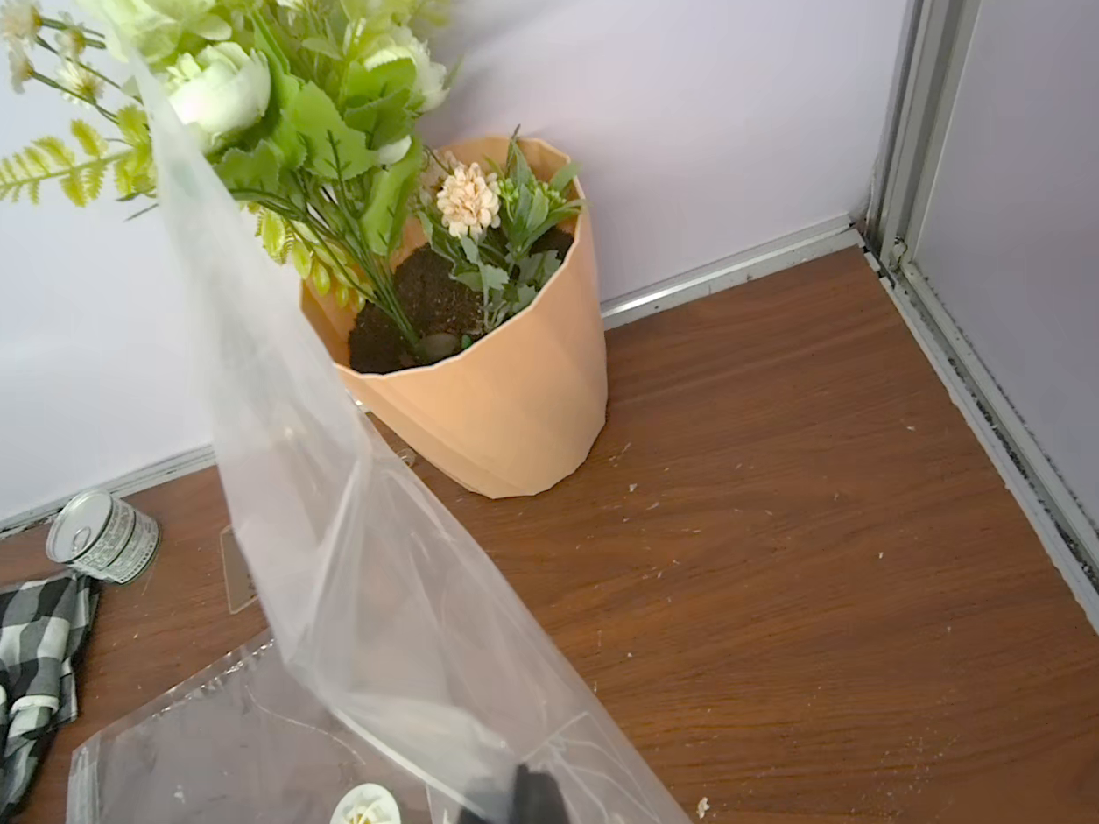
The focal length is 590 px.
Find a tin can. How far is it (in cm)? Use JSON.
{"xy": [105, 538], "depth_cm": 58.6}
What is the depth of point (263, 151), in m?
0.296
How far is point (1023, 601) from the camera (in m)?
0.351
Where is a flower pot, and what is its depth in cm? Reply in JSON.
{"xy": [502, 411], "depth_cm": 39.5}
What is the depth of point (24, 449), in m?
0.660
